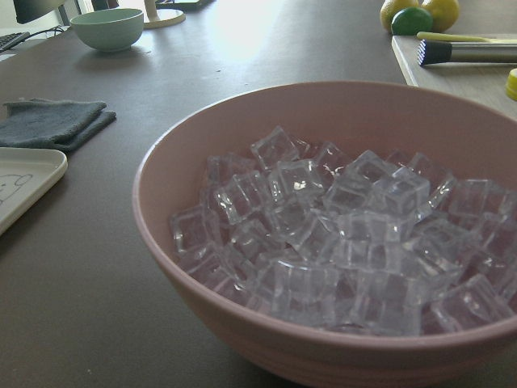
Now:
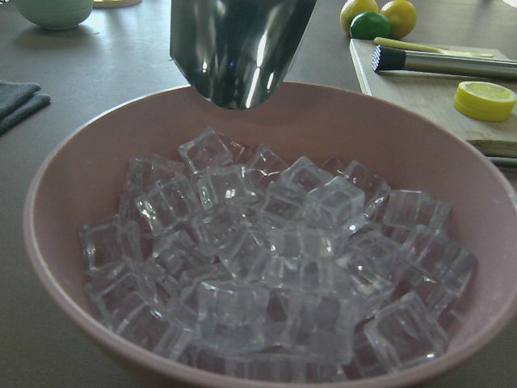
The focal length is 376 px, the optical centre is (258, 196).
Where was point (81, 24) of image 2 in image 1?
[133, 45]
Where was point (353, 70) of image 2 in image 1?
[397, 66]
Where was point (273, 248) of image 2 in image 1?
[341, 233]
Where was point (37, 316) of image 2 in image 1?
[130, 302]
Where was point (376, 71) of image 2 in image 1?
[421, 65]
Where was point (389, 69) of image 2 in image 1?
[435, 63]
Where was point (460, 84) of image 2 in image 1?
[512, 71]
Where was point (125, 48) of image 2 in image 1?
[176, 64]
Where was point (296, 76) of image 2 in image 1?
[342, 75]
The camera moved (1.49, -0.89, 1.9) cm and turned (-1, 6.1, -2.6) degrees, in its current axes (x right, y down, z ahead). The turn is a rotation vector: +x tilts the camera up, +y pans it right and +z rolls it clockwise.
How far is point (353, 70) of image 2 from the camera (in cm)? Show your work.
In image 1: (397, 66)
Lens distortion: small
With the camera's turn undone = (397, 66) rotated by (1, -6.1, 2.6) degrees = (359, 68)
Parallax in x = 359 - 353 = 6 px, too small to triangulate
Depth by eye ≈ 54.5 cm
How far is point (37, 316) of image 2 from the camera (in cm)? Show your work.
In image 1: (130, 302)
Lens distortion: small
With the camera's turn undone = (130, 302) rotated by (1, -6.1, 2.6) degrees = (79, 292)
Parallax in x = 79 - 37 = 42 px
Pixels from centre = 79 - 258 = -179 px
Depth = (focal length × move right - pixels from centre × move ahead) / parallax = (376 × 1.49 - (-179) × 1.9) / 42 = (560.24 - (-340.1)) / 42 = 900.34 / 42 = 21.4 cm
